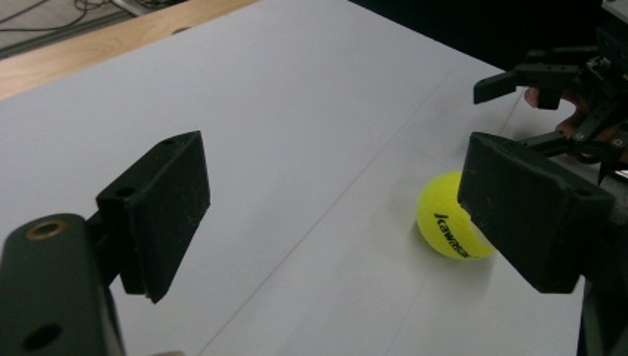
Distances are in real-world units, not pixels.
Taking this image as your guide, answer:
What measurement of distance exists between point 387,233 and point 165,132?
219mm

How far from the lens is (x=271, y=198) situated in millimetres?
269

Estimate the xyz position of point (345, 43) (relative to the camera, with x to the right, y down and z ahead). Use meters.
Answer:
(0.045, -0.190, 0.453)

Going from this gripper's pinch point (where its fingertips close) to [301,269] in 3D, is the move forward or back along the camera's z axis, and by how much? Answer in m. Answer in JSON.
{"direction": "forward", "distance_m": 0.127}

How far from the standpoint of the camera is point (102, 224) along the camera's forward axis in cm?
6.9

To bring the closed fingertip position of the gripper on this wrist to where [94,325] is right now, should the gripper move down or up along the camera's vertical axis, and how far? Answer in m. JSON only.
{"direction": "down", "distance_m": 0.026}

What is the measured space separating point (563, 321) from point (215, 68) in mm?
401

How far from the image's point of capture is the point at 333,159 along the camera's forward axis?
0.308m

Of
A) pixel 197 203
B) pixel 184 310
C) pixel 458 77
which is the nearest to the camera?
pixel 197 203

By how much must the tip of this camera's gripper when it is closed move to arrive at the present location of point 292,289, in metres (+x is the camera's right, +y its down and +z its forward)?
(-0.020, 0.082, 0.116)

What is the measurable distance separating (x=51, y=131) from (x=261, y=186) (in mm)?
194

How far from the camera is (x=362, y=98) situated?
0.376 metres

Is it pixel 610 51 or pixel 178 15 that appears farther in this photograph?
pixel 178 15

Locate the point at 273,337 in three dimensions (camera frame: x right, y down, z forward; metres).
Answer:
(-0.026, 0.101, 0.203)

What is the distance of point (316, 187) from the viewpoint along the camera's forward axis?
28.3 centimetres

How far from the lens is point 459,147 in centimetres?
34.8

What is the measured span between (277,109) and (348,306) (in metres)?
0.210

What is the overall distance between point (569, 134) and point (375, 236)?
0.592 ft

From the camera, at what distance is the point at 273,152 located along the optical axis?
0.302m

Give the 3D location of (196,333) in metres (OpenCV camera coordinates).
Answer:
(-0.073, 0.096, 0.198)

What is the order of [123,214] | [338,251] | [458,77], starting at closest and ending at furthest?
1. [123,214]
2. [338,251]
3. [458,77]

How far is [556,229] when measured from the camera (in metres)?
0.070

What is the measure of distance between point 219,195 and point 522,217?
0.739ft

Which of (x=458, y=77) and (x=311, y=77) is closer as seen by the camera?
(x=311, y=77)

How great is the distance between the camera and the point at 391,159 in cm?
32.0

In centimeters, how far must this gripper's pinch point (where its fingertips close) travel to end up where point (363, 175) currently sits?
19.8
